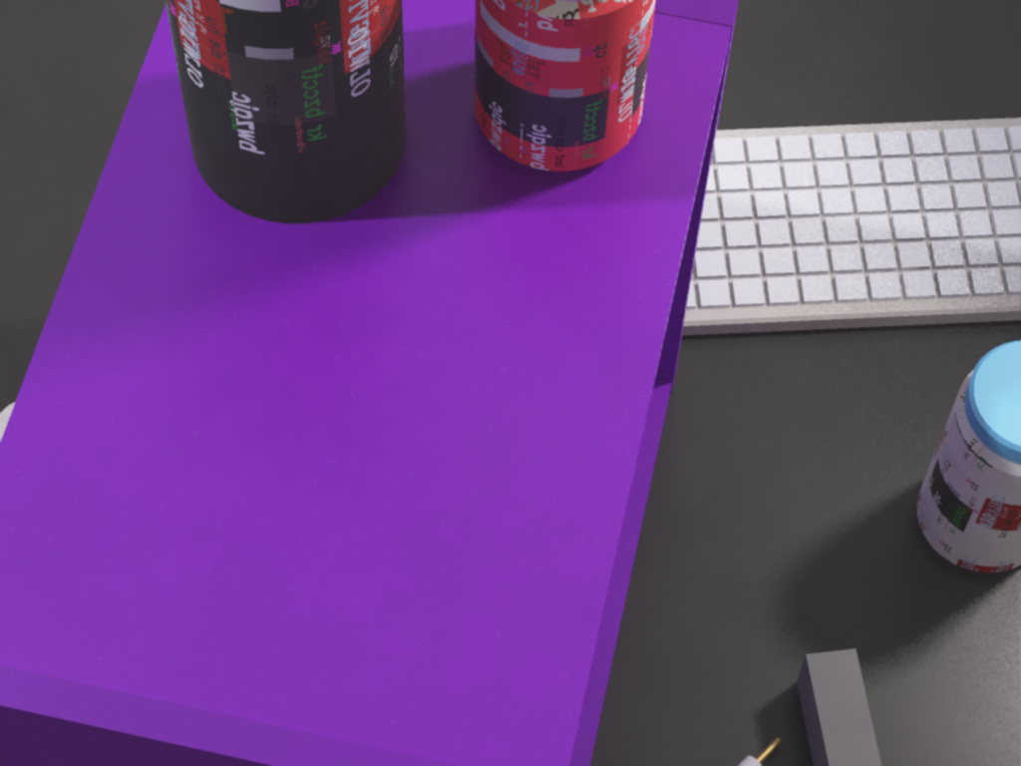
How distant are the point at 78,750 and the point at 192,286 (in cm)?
18.6

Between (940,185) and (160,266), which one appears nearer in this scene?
(160,266)

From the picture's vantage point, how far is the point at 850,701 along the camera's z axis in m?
1.12

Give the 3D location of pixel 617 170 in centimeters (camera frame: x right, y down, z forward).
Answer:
(4.4, -8.6, 92.8)

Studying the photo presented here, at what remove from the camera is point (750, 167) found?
4.267 feet

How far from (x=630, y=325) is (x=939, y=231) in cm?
43.8

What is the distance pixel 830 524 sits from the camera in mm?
1207

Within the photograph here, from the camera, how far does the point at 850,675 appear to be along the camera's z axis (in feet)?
3.69

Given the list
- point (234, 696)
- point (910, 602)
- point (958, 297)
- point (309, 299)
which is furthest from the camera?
point (958, 297)

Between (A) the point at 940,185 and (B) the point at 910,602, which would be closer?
(B) the point at 910,602

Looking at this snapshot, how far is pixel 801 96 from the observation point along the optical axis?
4.412 ft

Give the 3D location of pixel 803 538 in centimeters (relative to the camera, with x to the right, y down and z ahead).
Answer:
(15.4, 8.2, 120.3)

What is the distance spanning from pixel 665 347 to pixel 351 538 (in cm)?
39.1

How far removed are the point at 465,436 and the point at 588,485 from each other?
51mm

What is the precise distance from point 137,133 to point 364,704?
0.27 meters

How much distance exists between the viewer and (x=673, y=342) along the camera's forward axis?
1.20 meters

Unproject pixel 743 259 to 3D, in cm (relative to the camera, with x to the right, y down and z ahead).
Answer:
(12.9, -6.8, 126.7)

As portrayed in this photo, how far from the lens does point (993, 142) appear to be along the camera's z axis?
131.0cm

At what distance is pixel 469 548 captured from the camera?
84.3 cm

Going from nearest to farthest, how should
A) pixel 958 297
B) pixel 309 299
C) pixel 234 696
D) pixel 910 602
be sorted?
1. pixel 234 696
2. pixel 309 299
3. pixel 910 602
4. pixel 958 297

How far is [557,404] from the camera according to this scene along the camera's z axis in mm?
874

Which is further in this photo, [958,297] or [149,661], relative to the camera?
[958,297]

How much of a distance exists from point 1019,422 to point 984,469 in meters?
0.03
